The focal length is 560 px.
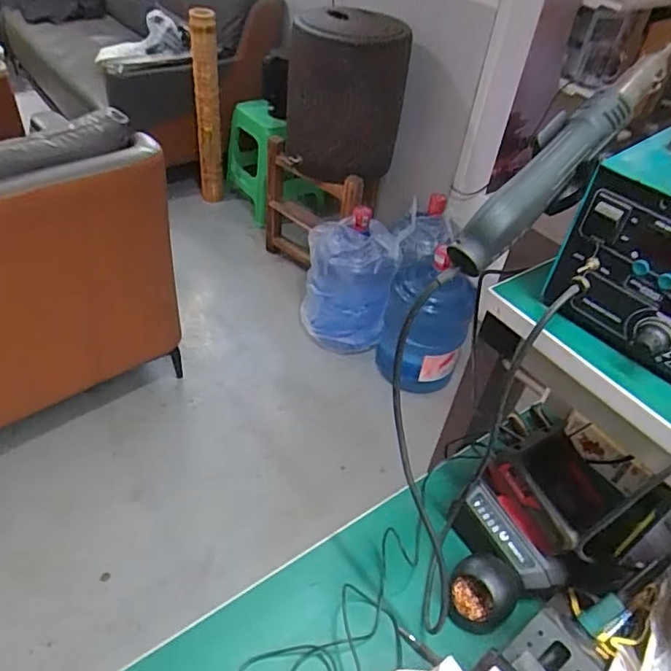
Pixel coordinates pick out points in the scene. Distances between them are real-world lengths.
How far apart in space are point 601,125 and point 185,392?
60.26 inches

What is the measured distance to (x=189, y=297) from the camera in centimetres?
211.1

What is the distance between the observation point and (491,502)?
0.628 metres

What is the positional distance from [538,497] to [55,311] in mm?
1304

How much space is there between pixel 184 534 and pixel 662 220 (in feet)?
4.368

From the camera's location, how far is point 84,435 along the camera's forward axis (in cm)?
158.7

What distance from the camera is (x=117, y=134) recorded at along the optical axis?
1.258m

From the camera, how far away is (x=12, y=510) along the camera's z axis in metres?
1.405

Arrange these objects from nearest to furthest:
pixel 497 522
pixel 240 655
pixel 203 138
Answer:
pixel 240 655
pixel 497 522
pixel 203 138

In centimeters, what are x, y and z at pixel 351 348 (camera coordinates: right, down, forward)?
(5.6, 4.4, 191.0)

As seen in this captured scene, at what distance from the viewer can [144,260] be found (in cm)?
138.7

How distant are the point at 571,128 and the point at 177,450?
142.1 cm

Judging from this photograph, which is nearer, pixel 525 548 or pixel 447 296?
pixel 525 548

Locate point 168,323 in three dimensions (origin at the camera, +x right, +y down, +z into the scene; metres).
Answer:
(-0.475, -0.034, 1.579)

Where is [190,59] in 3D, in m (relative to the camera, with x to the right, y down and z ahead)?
(-0.560, -1.068, 2.151)

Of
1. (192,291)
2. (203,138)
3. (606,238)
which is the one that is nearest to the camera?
(606,238)

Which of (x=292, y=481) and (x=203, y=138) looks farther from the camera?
(x=203, y=138)

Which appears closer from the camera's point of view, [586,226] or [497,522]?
[586,226]

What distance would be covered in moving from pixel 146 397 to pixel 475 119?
4.623 feet

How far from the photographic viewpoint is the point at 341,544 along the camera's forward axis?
64.6cm

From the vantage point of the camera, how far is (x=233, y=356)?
6.195 ft

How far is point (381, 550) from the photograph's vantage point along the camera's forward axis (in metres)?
0.645

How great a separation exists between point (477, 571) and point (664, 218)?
391 millimetres
